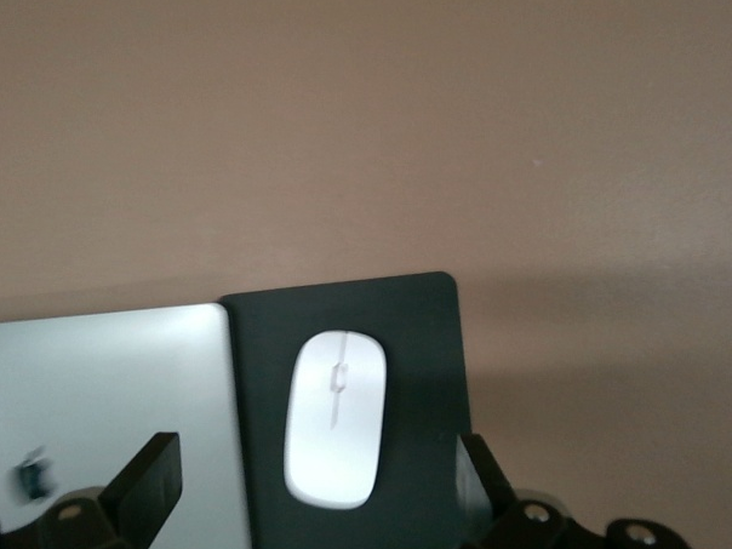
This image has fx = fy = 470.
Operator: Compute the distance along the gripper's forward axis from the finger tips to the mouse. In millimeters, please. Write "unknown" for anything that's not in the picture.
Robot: approx. 133 millimetres
